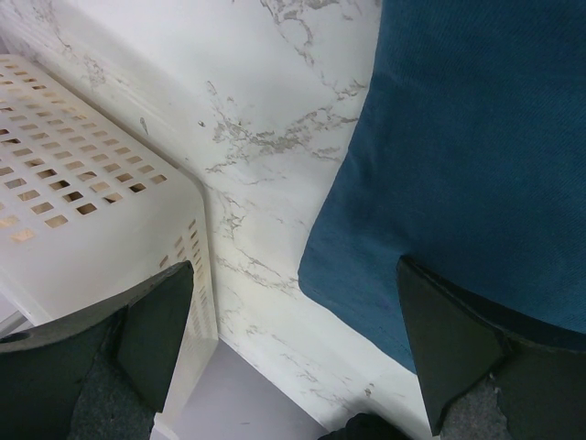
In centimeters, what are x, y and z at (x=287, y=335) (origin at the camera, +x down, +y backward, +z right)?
(9.2, -28.9, -0.9)

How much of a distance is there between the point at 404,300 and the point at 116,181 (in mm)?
153

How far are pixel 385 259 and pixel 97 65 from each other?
19.9 cm

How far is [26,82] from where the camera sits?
0.763 feet

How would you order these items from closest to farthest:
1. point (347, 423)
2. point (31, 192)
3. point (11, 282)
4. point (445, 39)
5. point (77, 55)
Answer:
point (445, 39) < point (11, 282) < point (31, 192) < point (77, 55) < point (347, 423)

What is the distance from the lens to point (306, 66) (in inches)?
4.77

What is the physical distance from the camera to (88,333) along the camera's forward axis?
0.077m

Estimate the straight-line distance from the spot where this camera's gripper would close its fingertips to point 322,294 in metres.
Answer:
0.060

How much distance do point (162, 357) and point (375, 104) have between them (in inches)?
4.13

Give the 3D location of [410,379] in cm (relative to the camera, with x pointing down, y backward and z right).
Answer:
(9.2, -20.8, 6.6)

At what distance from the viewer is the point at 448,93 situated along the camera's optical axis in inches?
3.79

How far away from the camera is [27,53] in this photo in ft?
0.872

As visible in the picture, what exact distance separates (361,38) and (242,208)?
12.4cm

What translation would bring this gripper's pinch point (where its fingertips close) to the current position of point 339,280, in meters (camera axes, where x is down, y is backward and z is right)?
(0.011, -0.034, 0.022)

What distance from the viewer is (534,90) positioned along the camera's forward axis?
3.31 inches

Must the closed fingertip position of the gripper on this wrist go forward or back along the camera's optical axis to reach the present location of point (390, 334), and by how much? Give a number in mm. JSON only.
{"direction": "forward", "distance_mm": 37}

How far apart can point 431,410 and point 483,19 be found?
4.32 inches

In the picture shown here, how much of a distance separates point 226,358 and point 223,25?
423mm

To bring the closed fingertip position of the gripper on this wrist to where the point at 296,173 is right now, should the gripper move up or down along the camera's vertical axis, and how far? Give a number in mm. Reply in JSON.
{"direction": "up", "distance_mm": 40}

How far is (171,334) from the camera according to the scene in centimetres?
12.3

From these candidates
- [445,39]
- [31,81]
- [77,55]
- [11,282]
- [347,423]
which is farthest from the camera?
[347,423]

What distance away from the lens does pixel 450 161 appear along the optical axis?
0.355ft

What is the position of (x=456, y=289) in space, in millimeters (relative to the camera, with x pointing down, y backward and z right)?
(20, -106, 47)

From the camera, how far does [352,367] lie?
247 mm

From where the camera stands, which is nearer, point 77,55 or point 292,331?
point 77,55

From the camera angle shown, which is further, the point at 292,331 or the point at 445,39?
the point at 292,331
